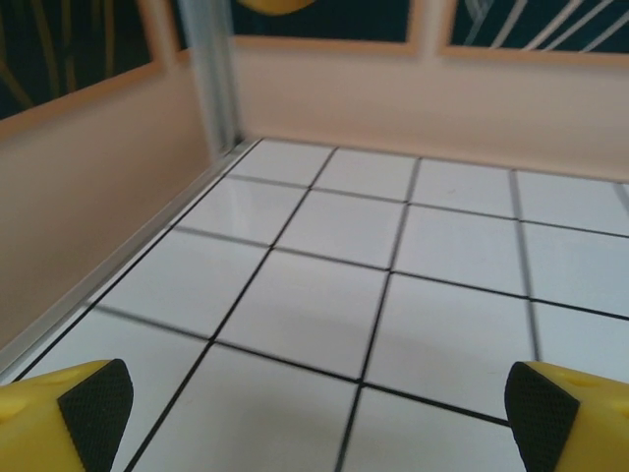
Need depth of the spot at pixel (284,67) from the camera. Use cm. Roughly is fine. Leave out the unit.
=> 48
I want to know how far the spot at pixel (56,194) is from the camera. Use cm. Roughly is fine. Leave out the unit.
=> 32
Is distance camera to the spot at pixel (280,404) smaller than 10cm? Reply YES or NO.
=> NO
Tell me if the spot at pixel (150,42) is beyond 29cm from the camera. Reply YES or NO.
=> YES
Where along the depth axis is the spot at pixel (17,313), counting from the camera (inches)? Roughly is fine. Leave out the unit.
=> 11
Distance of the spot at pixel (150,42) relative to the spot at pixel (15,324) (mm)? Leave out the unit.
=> 297
